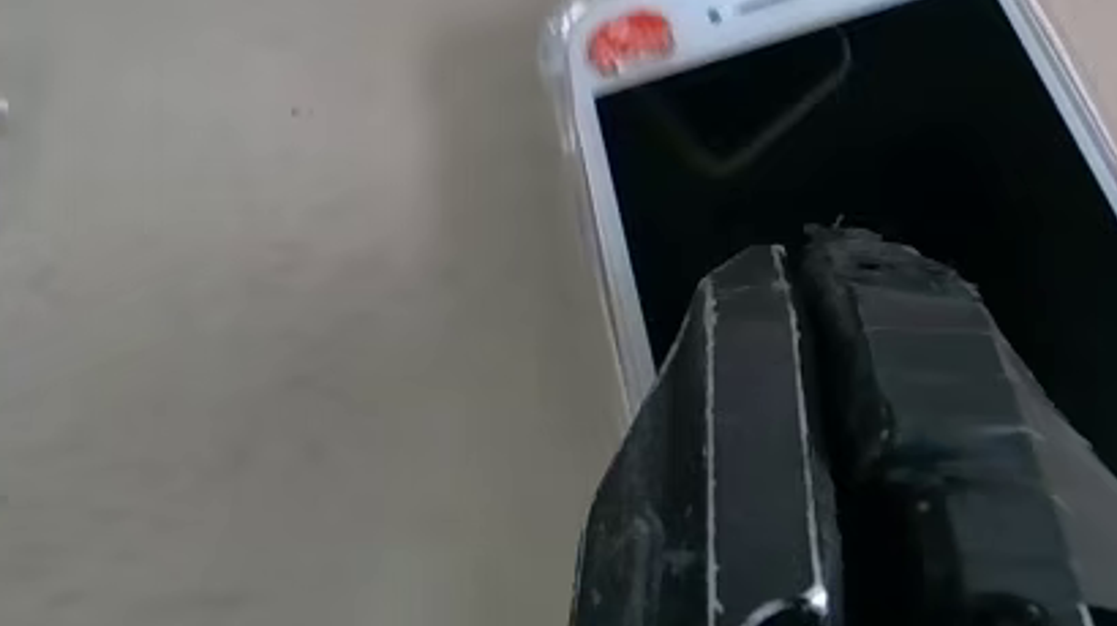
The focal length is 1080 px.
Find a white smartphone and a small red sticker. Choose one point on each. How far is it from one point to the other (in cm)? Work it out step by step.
White smartphone: pixel (864, 69), depth ≈ 13.2 cm
Small red sticker: pixel (636, 39), depth ≈ 13.9 cm
Offset across the image ≈ 2.9 cm
Depth offset = 13.9 - 13.2 = 0.7 cm
Straight-line distance = √(offset across the image² + depth offset²) = √(2.9² + 0.7²) = 3.0 cm
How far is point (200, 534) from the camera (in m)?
0.122
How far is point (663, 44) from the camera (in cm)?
13.8
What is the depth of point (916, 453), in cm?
6.2
